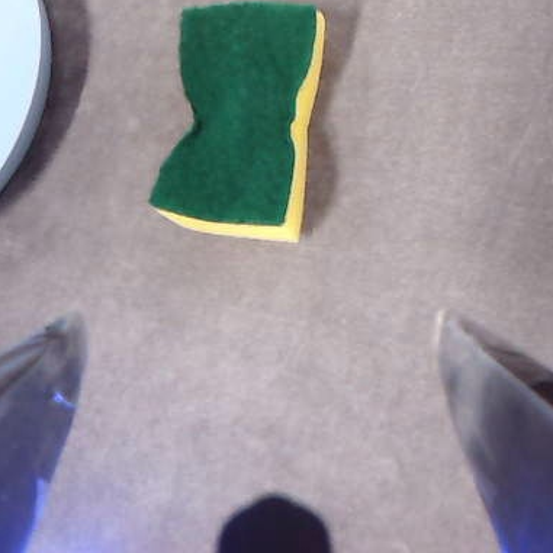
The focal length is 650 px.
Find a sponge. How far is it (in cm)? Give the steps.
Position in the image: (231, 182)
Edges: (223, 234), (250, 4)
Size in pixels = sqrt((250 - 223)**2 + (234 - 4)**2) = 232 px
Physical size ~ 10.3 cm
Distance from the camera = focal length * physical size / size in pixels = 650 * 10.3 / 232 = 28.9 cm
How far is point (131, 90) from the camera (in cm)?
35.2
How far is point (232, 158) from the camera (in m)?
0.283
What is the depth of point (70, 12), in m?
0.380
